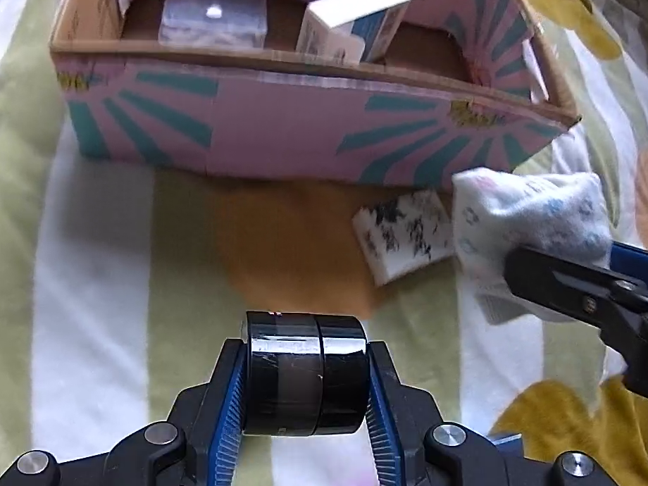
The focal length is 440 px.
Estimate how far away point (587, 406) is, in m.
0.281
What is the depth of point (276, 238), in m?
0.268
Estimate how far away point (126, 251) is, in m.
0.235
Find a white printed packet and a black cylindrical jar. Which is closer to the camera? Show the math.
White printed packet: pixel (401, 233), depth ~ 27.2 cm
Black cylindrical jar: pixel (306, 374), depth ~ 10.0 cm
Compare the depths: 10.0 < 27.2
Closer: black cylindrical jar
